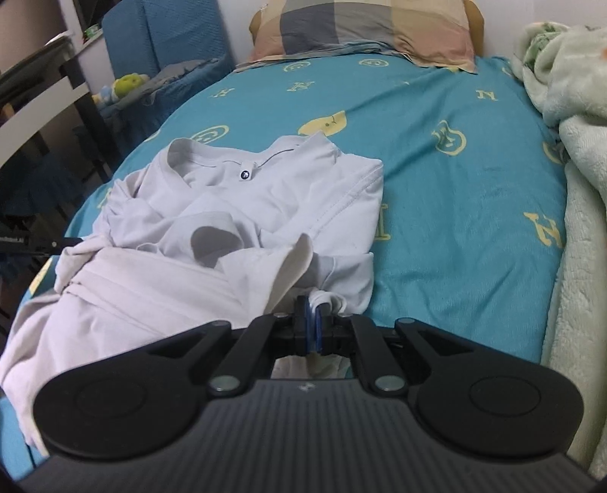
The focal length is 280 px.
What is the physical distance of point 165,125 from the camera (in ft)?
1.725

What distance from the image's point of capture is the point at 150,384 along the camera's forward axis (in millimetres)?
50

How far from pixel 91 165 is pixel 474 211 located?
1659 millimetres

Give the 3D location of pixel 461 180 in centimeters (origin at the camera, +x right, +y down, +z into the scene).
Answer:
(17.0, -6.4, 28.4)

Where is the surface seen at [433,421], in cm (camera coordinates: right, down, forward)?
(2.3, 3.5, 4.2)

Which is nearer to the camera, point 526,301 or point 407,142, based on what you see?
point 526,301

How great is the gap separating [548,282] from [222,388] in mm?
248

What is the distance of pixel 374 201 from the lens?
0.200 metres

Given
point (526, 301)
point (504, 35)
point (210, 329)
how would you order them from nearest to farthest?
point (210, 329)
point (526, 301)
point (504, 35)

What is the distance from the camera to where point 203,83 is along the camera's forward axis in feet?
2.724

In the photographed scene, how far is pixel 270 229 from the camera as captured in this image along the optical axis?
0.725 ft

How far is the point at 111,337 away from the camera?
142 millimetres

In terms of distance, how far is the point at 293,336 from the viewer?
0.321ft

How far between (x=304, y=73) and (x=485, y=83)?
1.324 ft

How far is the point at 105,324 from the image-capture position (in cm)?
14.8

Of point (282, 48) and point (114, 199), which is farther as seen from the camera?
point (282, 48)

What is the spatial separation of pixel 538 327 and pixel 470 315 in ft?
0.199

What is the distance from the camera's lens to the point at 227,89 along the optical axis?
0.592 metres

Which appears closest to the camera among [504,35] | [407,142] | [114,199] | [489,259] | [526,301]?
[526,301]

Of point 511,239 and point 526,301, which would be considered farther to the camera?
point 511,239

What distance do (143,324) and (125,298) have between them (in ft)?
0.093

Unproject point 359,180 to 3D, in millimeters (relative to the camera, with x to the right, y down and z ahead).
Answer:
(39, -44, 216)

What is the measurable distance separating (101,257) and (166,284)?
0.083 m
